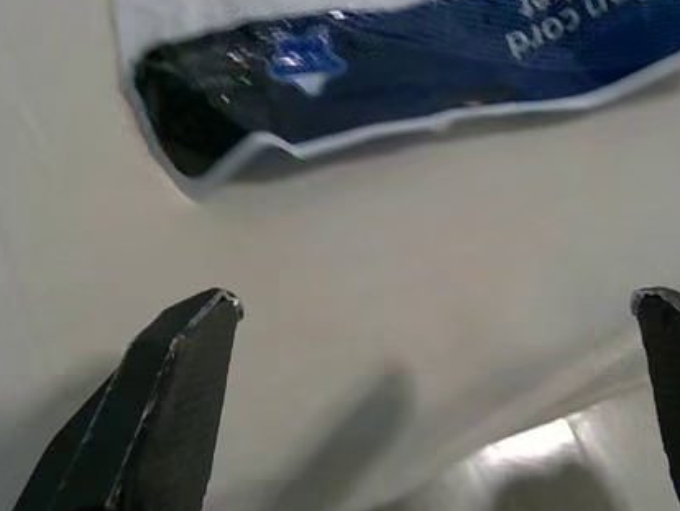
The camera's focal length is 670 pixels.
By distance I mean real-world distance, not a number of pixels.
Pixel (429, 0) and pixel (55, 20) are ten centimetres apart.
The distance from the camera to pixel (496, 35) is eighteen centimetres.
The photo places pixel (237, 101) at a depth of seventeen centimetres.
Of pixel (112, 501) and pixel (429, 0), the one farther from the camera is pixel (429, 0).
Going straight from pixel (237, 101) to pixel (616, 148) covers ten centimetres.
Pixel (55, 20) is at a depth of nineteen centimetres.
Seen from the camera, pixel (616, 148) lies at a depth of eighteen centimetres.
